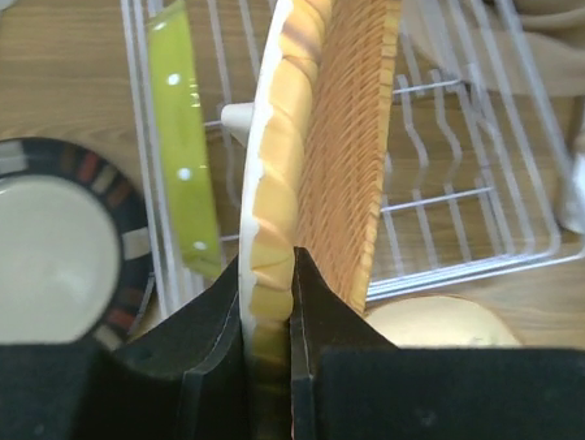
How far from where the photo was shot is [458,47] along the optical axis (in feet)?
1.624

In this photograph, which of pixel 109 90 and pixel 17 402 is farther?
pixel 109 90

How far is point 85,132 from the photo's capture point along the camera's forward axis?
476mm

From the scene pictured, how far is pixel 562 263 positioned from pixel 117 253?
40.5 centimetres

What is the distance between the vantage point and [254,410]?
0.106m

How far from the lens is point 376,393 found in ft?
0.106

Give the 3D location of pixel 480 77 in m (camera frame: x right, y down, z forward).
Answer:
(0.175, -0.133, 0.465)

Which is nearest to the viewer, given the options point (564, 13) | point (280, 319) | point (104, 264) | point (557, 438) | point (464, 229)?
point (557, 438)

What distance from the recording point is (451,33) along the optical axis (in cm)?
49.9

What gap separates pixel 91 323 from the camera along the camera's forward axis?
425mm

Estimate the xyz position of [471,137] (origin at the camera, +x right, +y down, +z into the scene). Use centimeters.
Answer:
(17.7, -8.2, 49.9)

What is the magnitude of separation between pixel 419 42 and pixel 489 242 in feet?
0.696

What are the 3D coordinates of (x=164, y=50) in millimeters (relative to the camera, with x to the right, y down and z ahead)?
(-72, -95, 282)

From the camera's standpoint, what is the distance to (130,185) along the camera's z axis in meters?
0.445

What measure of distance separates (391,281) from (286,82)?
14.61 inches

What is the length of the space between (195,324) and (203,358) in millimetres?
17

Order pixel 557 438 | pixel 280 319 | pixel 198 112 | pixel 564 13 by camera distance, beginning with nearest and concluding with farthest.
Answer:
pixel 557 438 < pixel 280 319 < pixel 198 112 < pixel 564 13

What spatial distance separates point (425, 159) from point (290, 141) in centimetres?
41.8

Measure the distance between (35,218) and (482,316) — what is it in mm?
397

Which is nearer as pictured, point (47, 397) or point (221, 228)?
point (47, 397)

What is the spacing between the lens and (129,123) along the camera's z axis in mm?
480

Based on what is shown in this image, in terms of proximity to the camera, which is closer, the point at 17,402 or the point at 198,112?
the point at 17,402

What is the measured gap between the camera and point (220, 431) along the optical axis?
79 mm
